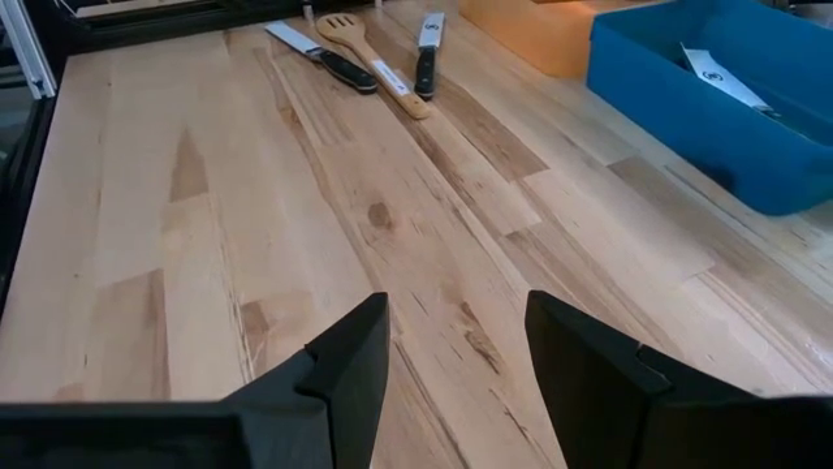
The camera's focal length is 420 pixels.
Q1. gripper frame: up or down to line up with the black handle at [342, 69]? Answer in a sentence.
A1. For pointing at the black handle at [342, 69], the required vertical shift in the tool frame is up.

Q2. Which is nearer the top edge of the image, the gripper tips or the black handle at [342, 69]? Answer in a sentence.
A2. The black handle at [342, 69] is closer to the top edge than the gripper tips.

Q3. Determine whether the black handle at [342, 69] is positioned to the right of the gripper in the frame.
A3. no

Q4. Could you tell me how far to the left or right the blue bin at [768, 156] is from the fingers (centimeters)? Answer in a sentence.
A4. I need to move sideways to line up with the blue bin at [768, 156], and the move is 24cm to the right.

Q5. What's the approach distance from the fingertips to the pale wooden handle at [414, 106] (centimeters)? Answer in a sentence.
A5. Moving straight along its axis, the tool tip reaches the level of the pale wooden handle at [414, 106] after 35cm.

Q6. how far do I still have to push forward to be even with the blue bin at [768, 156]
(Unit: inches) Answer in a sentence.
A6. The axial distance from the jaws to the blue bin at [768, 156] is 8in.

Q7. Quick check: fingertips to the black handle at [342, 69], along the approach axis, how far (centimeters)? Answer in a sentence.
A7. The axial distance from the jaws to the black handle at [342, 69] is 41cm.

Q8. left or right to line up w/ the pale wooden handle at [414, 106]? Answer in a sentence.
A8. In the photo, the pale wooden handle at [414, 106] is found to the left of the gripper.

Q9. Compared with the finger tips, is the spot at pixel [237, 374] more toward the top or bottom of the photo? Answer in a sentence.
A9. The spot at pixel [237, 374] is closer to the bottom edge than the finger tips.

